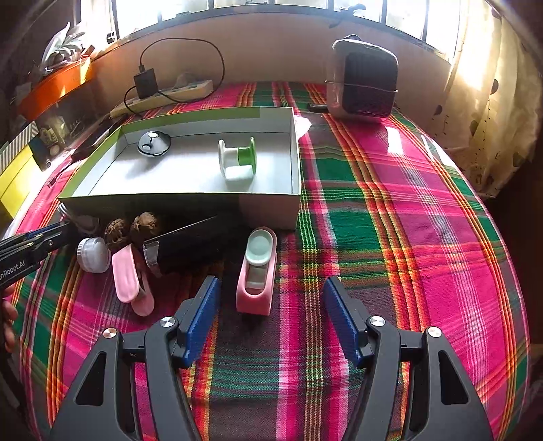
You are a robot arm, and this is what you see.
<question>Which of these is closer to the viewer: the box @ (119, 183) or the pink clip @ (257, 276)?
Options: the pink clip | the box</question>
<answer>the pink clip</answer>
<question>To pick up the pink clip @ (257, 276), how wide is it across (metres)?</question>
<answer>0.018m.</answer>
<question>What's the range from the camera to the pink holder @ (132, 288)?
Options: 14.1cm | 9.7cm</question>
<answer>9.7cm</answer>
